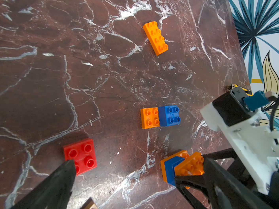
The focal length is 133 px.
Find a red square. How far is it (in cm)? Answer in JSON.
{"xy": [81, 154], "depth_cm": 15.4}
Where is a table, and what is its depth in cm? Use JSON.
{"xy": [10, 63], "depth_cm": 15.1}
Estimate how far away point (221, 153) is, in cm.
20.7
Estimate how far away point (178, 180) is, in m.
0.19
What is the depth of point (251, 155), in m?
0.14
